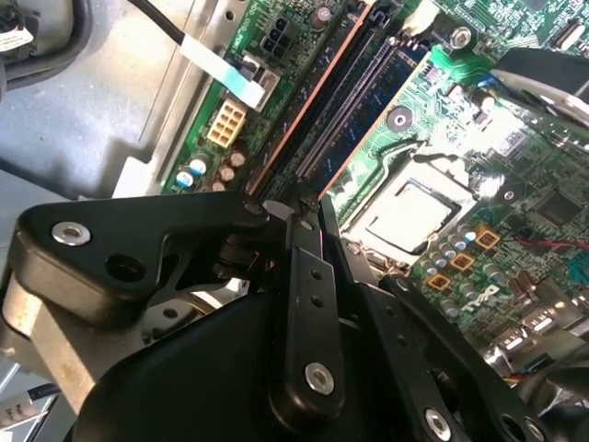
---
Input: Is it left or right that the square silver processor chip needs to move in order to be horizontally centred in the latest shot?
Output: Left.
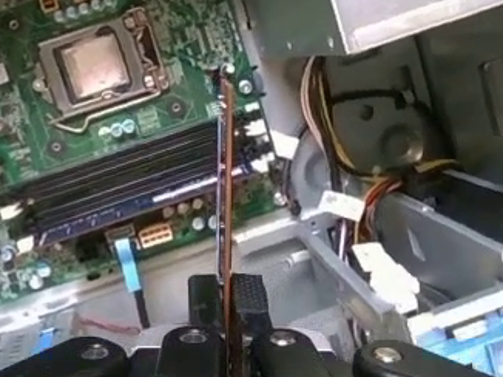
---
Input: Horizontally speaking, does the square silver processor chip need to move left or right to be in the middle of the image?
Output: Right.
